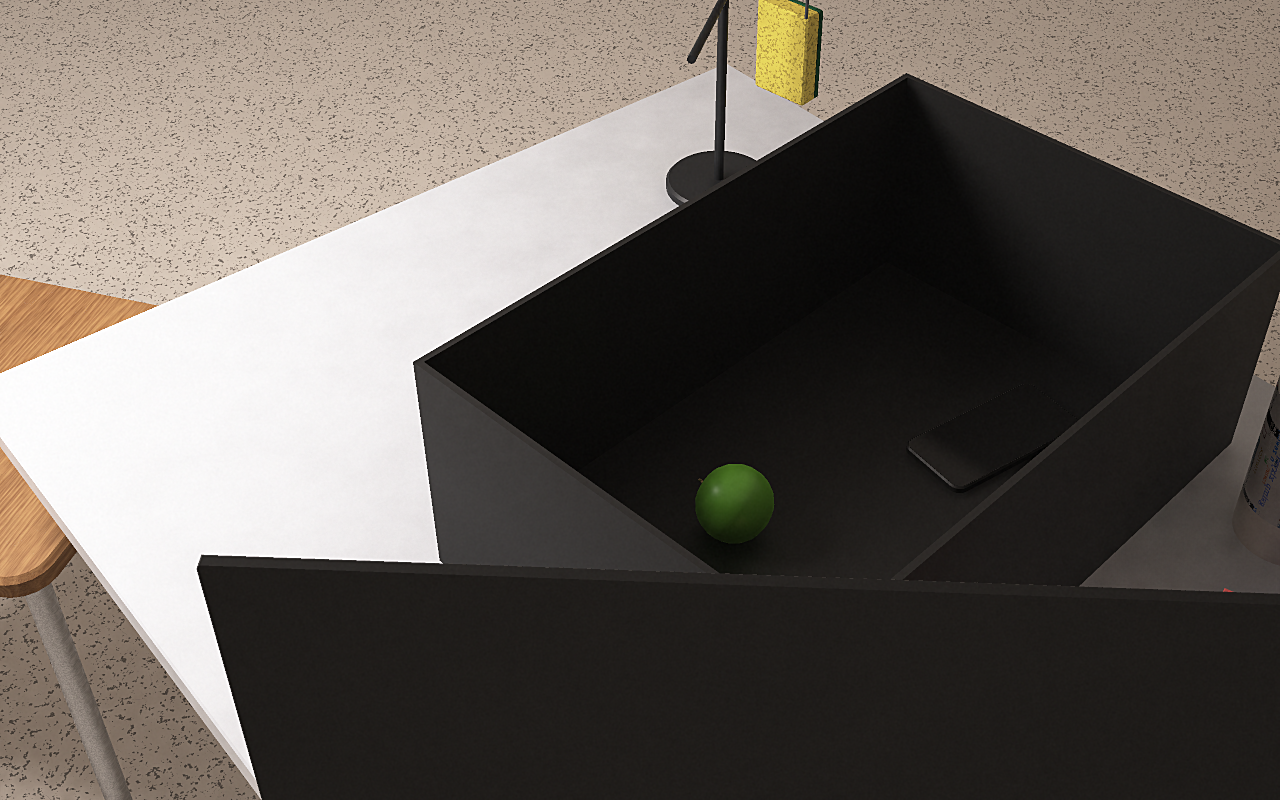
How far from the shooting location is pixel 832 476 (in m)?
1.424

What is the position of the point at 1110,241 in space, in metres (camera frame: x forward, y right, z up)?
(1.437, 0.423, 0.142)

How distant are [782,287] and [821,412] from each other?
0.133 meters

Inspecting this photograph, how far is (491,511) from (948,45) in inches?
90.60

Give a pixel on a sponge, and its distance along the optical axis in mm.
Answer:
(789,49), 1702 mm

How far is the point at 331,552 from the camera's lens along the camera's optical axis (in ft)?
4.476

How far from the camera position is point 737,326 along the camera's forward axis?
151.1cm

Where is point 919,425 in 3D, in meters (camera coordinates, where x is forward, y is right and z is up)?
(1.473, 0.257, -0.023)

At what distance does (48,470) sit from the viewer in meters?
1.443

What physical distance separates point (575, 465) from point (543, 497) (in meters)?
0.264

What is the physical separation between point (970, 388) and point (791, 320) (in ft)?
0.619

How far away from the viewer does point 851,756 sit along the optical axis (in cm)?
72.9

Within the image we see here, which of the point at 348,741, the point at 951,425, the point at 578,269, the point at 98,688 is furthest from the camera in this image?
the point at 98,688

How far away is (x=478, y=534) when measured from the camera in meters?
1.274

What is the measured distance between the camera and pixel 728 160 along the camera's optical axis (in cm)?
178.8

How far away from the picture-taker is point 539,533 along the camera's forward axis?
1.195 m

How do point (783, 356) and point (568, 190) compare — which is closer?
point (783, 356)

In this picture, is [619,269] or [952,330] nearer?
[619,269]
